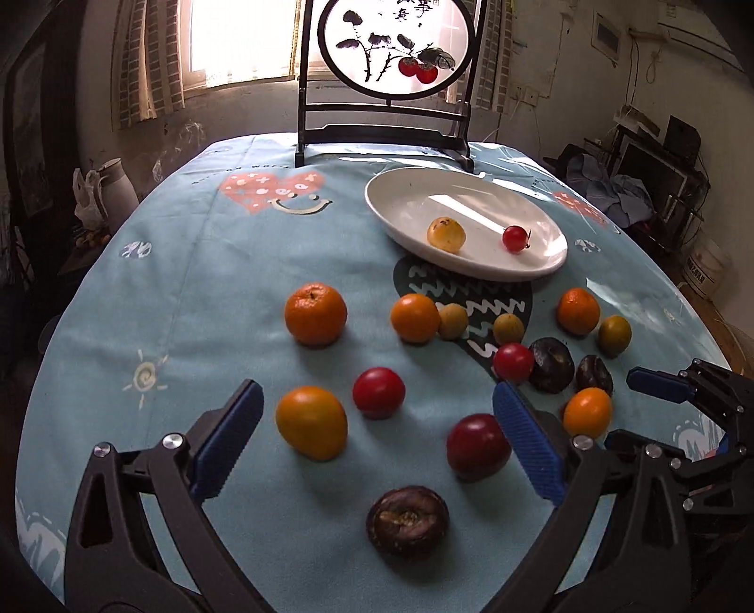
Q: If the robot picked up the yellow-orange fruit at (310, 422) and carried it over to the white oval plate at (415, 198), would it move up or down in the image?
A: Up
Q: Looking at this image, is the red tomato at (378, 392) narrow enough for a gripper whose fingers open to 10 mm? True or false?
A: False
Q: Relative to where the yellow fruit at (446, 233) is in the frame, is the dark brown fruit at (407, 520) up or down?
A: Down
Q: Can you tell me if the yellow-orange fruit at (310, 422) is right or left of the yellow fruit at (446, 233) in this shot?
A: Left
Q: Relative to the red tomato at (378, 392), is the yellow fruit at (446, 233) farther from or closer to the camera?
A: Farther
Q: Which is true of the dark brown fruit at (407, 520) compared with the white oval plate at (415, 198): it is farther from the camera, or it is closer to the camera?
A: Closer
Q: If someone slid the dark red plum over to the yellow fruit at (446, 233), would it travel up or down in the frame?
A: Up
